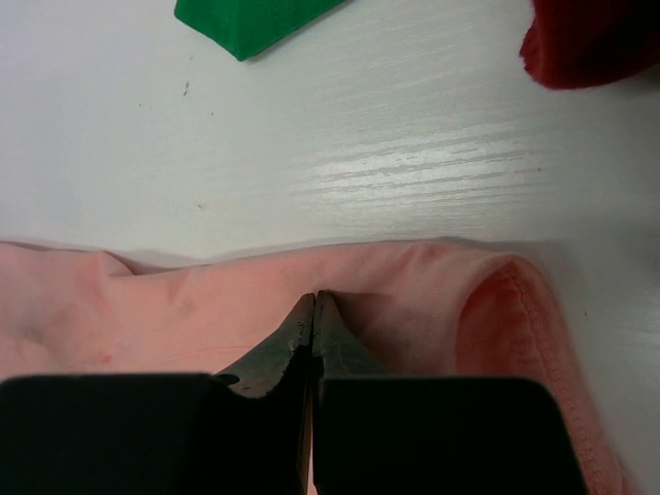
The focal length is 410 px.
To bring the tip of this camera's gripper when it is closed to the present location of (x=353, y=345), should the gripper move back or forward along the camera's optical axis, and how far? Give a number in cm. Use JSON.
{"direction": "back", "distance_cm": 5.3}

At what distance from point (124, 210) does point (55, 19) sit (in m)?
0.11

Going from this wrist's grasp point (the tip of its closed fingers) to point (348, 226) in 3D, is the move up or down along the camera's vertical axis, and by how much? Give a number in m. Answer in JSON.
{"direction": "up", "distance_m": 0.028}

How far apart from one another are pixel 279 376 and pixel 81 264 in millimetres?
220

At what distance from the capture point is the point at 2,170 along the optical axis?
29.2cm

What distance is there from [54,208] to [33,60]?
8.8cm

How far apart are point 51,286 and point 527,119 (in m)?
0.29

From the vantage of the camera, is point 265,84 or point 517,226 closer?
point 517,226

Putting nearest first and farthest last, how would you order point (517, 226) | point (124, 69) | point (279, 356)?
point (279, 356), point (517, 226), point (124, 69)

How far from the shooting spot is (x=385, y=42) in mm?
121

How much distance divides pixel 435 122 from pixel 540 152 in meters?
0.03

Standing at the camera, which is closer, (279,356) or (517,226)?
(279,356)

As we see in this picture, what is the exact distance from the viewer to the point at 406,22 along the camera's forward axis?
0.382 feet

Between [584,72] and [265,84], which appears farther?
[265,84]

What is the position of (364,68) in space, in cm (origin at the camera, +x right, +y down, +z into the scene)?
(1.0, -5.7, 12.7)

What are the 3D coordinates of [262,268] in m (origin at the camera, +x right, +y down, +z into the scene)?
(-0.028, 0.007, 0.163)

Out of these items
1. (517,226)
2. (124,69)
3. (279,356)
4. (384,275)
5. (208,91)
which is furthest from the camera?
(124,69)

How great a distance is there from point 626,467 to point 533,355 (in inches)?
1.47

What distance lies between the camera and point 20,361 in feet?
1.03

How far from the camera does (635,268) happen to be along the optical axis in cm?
9.8

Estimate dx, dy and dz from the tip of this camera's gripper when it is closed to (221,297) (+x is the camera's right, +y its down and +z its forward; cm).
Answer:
(-4.3, 0.1, 2.9)

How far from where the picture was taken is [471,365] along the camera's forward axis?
0.390 feet

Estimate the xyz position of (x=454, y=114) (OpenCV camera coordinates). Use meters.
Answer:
(0.035, -0.038, 0.115)

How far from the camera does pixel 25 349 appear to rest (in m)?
0.31

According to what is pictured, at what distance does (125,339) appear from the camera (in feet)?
0.74

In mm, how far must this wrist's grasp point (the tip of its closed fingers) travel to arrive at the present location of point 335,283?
11

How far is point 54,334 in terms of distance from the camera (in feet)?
0.92
